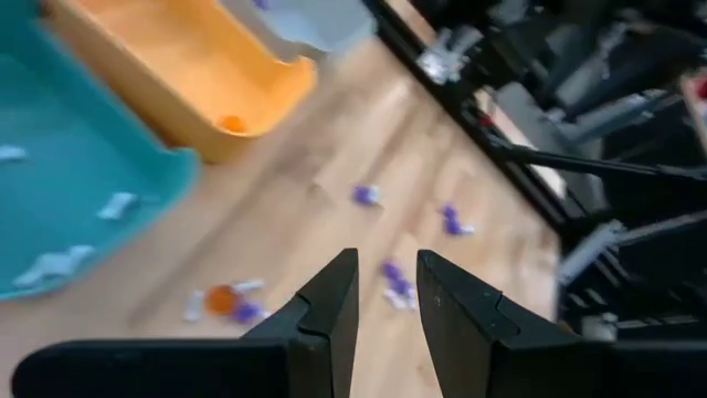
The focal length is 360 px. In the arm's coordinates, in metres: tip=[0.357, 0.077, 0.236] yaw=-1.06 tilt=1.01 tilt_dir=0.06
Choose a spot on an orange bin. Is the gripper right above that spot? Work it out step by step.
Orange bin: pixel (202, 81)
Going straight down, the gripper lands at: (196, 352)
Offset right in the picture ~ -0.053 m
Offset up in the picture ~ 0.258 m
Picture right, in the arm's axes = (cos(yaw), sin(yaw)) = (cos(-1.06), sin(-1.06)) = (0.489, -0.872)
Picture up, in the arm's axes = (-sin(yaw), cos(yaw)) = (0.872, 0.489)
Move = offset right * picture right + offset up * picture up = -0.053 * (0.489, -0.872) + 0.258 * (0.872, 0.489) = (0.199, 0.172) m
New position = tip + move = (0.357, 0.077) + (0.199, 0.172) = (0.556, 0.249) m
Distance to move = sqrt(0.199**2 + 0.172**2) = 0.263 m
Lined up (within 0.02 m)? 0.263 >= 0.02, so no
